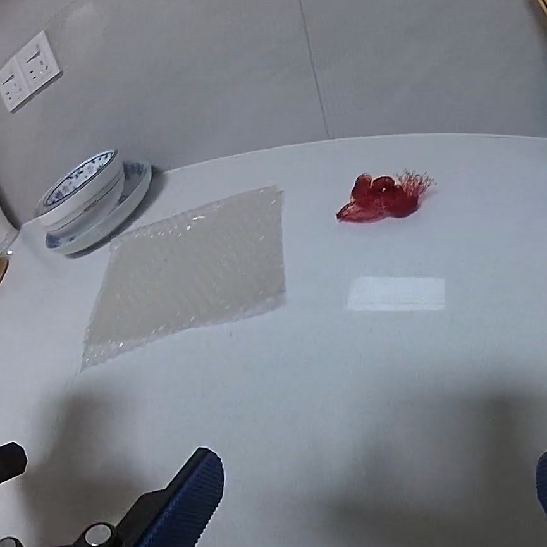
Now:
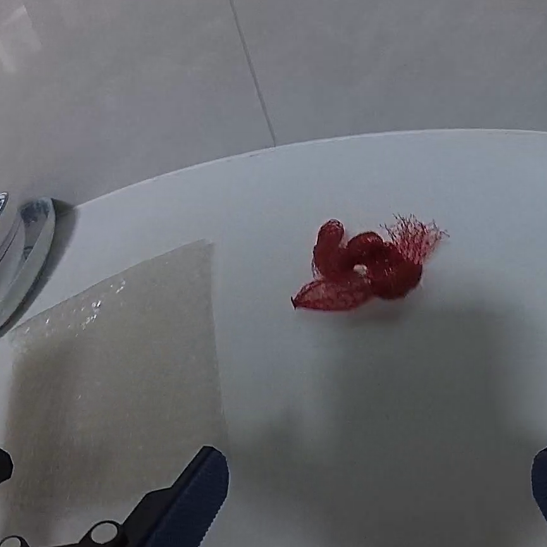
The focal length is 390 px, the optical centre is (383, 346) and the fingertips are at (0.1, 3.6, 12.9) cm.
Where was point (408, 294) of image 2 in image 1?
[409, 215]
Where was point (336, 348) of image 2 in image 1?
[362, 240]
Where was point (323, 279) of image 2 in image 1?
[356, 202]
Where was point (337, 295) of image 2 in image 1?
[365, 212]
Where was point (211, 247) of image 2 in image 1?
[280, 192]
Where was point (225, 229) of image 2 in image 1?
[290, 181]
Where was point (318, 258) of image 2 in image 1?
[354, 193]
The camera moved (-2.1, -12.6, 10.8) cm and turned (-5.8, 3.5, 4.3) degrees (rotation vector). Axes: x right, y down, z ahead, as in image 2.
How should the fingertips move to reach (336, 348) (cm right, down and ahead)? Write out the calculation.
In image 1: (362, 240)
Lens distortion: small
Corrected for the turn = (362, 240) rotated by (5.8, -3.5, -4.3) degrees = (327, 198)
Parallax in y = 198 - 348 = -150 px
Pixels from centre = 198 - 346 = -148 px
Depth = (focal length * move down - pixels from centre * move ahead) / parallax = (390 * (-12.6) - (-148) * 10.8) / (-150) = (-4914 - (-1598.4)) / (-150) = -3315.6 / (-150) = 22.1 cm
Right of the camera = (x - centre x) * depth / focal length = (336 - 383) * 22.1 / 390 = -2.7 cm
Down from the camera = (y - centre y) * depth / focal length = (348 - 346) * 22.1 / 390 = 0.1 cm
From the fingertips = (right, down, depth) - fingertips = (-2.7, 0.1, 22.1) - (0.1, 3.6, 12.9) = (-2.8, -3.5, 9.2) cm
Would closing now pinch that exact spot? no
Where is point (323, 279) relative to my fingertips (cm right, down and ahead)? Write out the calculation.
In image 1: (356, 202)
Lens distortion: too large to triangulate
Estimated depth ~ 22.3 cm
Right of the camera = (x - centre x) * depth / focal length = (323 - 383) * 22.3 / 390 = -3.4 cm
Down from the camera = (y - centre y) * depth / focal length = (279 - 346) * 22.3 / 390 = -3.8 cm
From the fingertips = (right, down, depth) - fingertips = (-3.4, -3.8, 22.3) - (0.1, 3.6, 12.9) = (-3.5, -7.4, 9.4) cm
Would closing now pinch that exact spot? no
